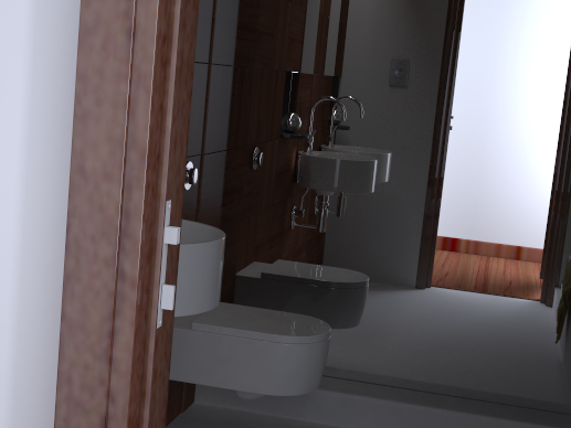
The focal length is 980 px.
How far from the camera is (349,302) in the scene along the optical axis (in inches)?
146

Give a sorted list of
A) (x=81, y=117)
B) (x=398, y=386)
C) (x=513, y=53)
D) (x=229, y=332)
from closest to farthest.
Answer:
(x=81, y=117), (x=229, y=332), (x=513, y=53), (x=398, y=386)

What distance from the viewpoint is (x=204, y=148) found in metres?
3.45

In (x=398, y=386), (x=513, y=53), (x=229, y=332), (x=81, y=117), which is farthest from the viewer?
(x=398, y=386)

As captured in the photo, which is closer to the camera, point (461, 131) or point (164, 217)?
point (164, 217)

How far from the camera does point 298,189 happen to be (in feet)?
12.1

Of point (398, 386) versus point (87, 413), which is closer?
point (87, 413)

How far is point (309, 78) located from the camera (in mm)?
3634

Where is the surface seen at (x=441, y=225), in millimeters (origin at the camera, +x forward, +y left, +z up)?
(3591, -573, -43)

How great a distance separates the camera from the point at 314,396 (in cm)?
361

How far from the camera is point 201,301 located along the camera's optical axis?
225 cm

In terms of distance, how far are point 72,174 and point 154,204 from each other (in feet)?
0.29

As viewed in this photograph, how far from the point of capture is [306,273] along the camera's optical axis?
3.73 m

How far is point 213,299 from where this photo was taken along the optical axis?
7.55 ft

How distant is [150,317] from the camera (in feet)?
3.38

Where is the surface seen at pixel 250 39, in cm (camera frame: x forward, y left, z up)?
(367, 13, 65)

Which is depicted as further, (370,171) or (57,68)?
(370,171)

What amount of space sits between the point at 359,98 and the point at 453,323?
904 mm

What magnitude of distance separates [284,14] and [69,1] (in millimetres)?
2658

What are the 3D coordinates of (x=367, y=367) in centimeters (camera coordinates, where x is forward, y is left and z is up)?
(372, -31, -59)

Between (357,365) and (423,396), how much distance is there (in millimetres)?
276

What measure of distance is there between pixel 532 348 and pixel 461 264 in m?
0.40

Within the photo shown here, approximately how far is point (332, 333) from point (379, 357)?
20 centimetres
